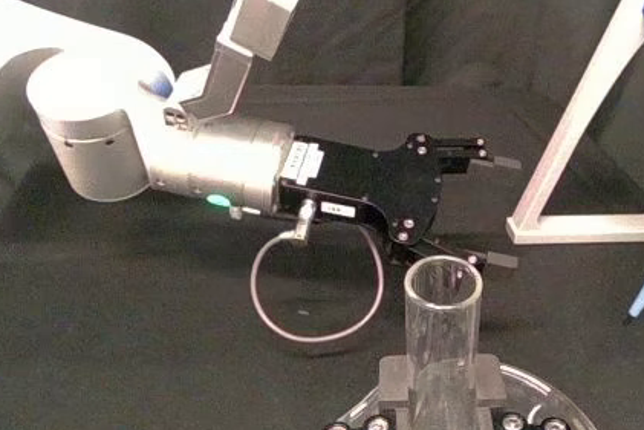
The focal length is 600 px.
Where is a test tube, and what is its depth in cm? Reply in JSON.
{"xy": [444, 286], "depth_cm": 13.9}
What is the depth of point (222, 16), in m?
0.73
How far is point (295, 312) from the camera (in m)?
0.43
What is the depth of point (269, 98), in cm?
74.8
